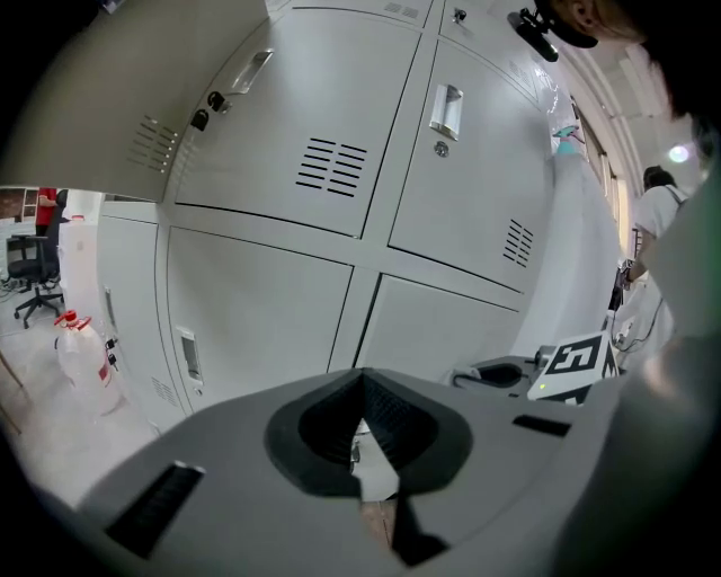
**Question:** What's the distance from my viewpoint to the lockers seen at (283, 136) (centimeters)? Round it.
**Answer:** 14 cm

**Question:** Is point (232, 210) further back in the scene than point (425, 365)? Yes or no?
**Answer:** No

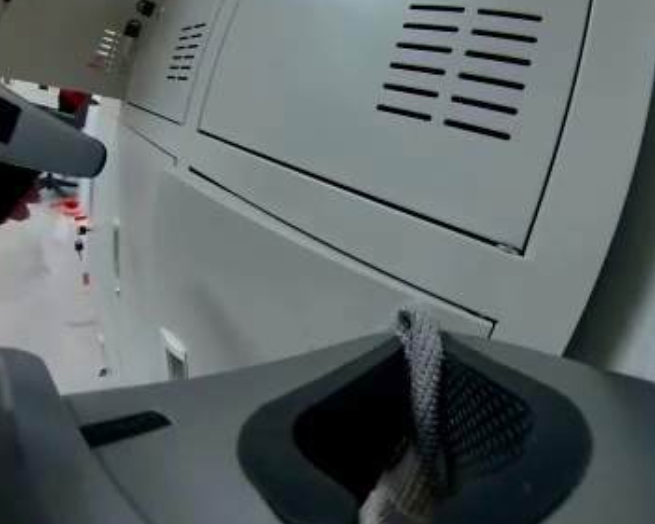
**Question:** What's the distance from my viewpoint to point (420, 247) (centimeters)? Round it.
**Answer:** 12 cm

**Question:** Is point (568, 340) further back in the scene than point (316, 114)? Yes or no?
**Answer:** No

